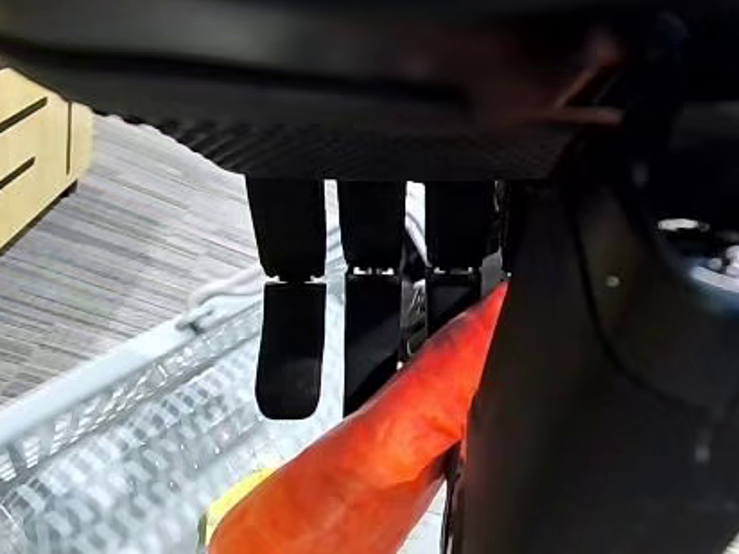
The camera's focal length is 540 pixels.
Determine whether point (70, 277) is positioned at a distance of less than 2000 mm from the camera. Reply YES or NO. YES
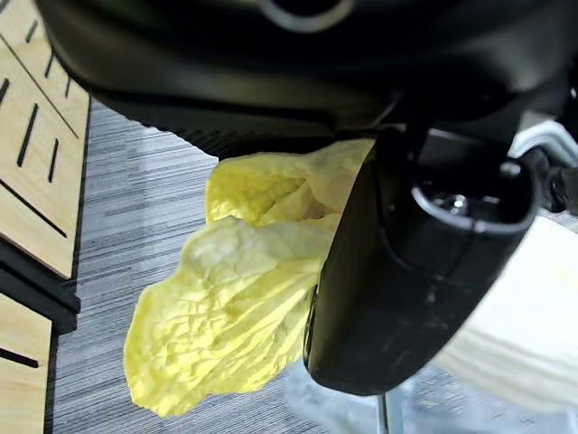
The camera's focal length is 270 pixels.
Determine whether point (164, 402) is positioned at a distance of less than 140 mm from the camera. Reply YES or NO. YES
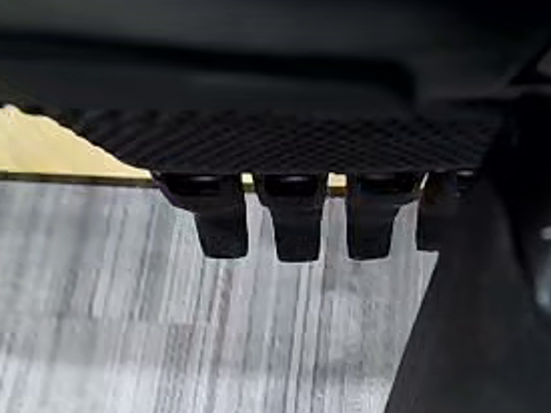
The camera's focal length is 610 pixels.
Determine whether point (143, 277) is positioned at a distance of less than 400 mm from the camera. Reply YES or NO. NO
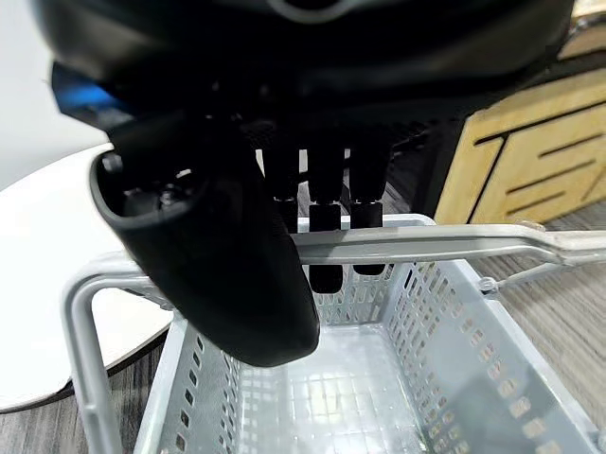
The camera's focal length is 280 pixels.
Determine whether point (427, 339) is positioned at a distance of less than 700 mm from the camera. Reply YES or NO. YES
